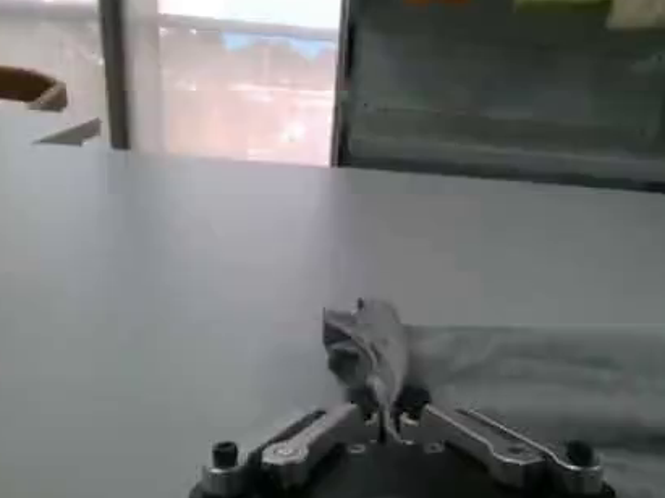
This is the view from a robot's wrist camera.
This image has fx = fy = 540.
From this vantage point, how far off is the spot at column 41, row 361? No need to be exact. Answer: 0.23 metres
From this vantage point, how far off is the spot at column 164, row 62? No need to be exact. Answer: 1.68 metres
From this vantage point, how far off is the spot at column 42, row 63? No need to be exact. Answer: 1.72 metres
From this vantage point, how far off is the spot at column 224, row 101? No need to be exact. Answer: 1.70 metres
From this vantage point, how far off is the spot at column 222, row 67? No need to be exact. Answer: 1.67 metres
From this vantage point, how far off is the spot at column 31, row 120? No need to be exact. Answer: 0.71 metres
